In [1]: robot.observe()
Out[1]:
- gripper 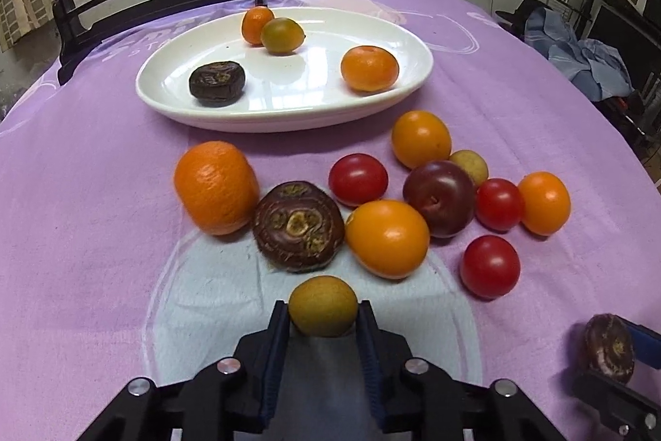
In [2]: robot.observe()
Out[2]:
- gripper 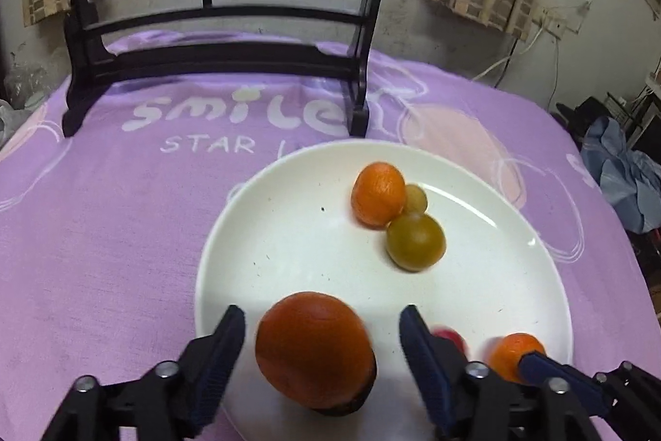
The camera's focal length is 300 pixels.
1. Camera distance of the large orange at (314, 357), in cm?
Approximately 8.8 centimeters.
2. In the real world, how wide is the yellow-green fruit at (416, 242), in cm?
Maybe 3.9 centimeters.
